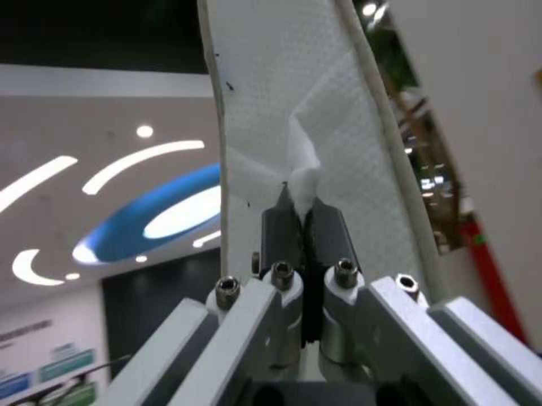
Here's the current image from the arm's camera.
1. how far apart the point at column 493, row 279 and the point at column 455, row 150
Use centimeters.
54.7
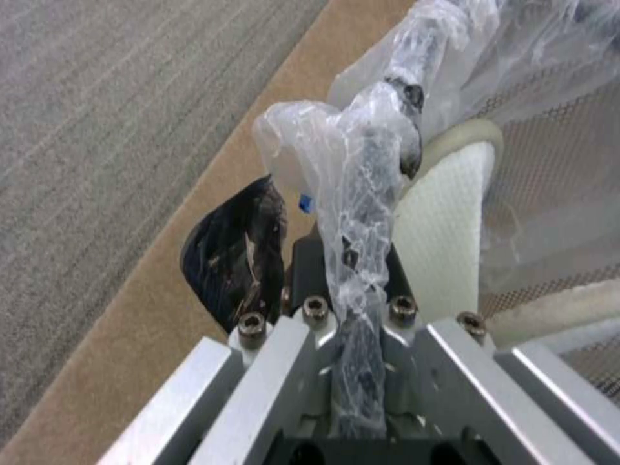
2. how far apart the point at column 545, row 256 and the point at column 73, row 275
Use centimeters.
52.7
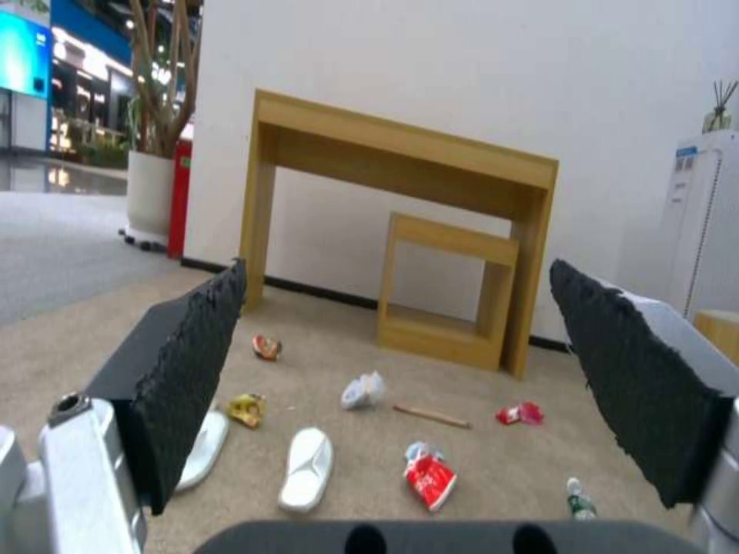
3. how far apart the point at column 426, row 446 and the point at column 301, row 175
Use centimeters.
160.3
